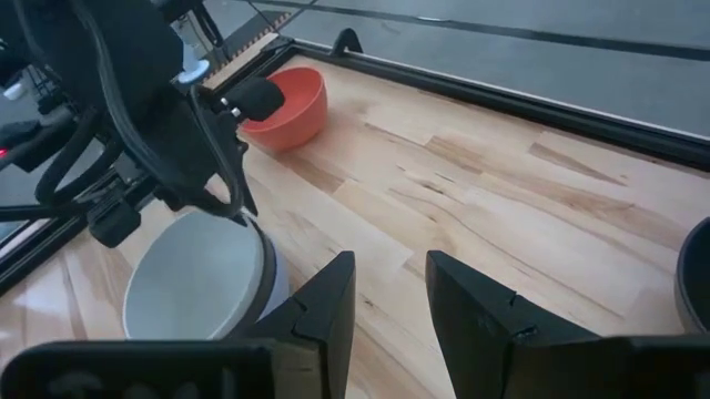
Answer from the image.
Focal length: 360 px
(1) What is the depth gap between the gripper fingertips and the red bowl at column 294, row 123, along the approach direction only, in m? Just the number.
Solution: 0.419
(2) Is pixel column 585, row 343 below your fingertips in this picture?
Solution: yes
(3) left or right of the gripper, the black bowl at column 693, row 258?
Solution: right
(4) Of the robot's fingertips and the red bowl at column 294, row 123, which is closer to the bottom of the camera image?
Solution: the robot's fingertips
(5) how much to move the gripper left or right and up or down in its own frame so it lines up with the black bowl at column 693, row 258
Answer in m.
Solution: 0.220 right / 0.067 down
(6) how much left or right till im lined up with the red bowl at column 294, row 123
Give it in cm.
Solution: 9.9 left
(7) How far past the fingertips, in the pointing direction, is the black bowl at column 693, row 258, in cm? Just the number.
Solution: 12.0
